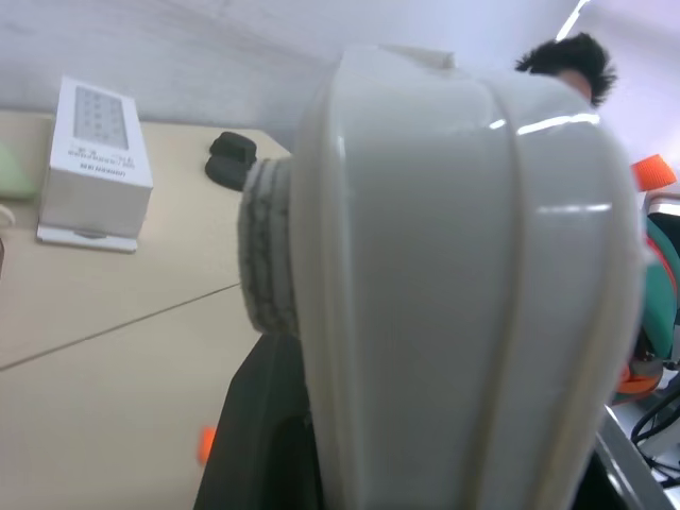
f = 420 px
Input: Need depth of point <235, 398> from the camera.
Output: around 64 millimetres
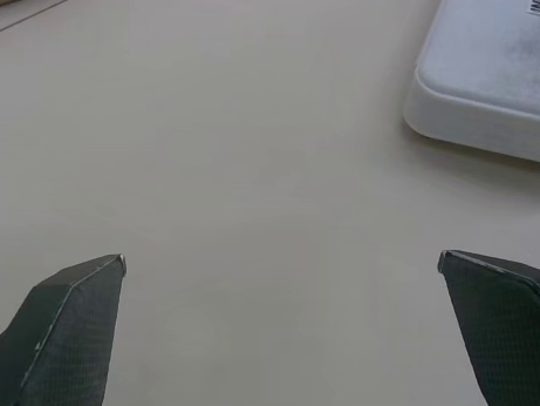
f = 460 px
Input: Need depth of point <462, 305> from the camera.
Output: around 96 millimetres
